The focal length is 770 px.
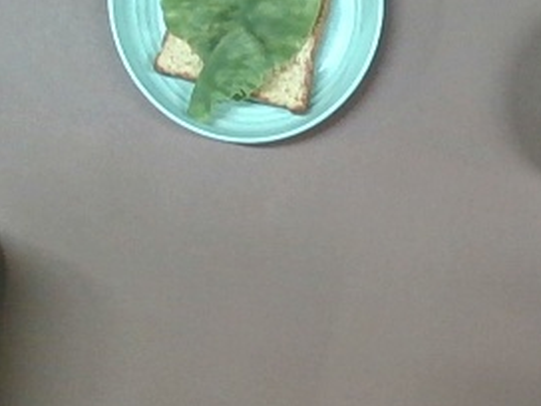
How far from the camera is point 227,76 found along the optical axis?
0.57m

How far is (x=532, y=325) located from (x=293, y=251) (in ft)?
0.64

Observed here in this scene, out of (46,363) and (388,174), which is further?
(46,363)

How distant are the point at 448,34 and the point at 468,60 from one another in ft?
0.08

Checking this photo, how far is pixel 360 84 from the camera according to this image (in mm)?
590

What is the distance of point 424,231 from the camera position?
587 mm

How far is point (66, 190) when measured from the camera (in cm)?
63.5

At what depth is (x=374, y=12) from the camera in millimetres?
564

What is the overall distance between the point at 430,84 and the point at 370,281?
0.16 meters

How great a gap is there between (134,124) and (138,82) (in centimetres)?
4.2

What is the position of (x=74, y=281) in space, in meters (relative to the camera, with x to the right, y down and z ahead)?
(-0.154, 0.064, 0.639)

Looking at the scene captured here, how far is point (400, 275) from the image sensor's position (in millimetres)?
592

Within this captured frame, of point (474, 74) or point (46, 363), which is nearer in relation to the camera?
point (474, 74)

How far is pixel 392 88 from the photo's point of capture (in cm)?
58.6

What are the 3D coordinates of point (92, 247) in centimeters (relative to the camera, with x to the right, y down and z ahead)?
(-13.8, 3.7, 63.5)

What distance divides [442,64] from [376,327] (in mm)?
207

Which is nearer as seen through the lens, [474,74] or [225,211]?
[474,74]

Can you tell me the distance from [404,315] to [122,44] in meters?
0.29

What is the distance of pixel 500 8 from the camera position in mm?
568

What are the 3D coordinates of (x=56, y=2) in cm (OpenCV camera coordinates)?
(-15.8, -14.9, 62.7)

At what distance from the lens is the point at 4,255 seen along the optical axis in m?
0.65
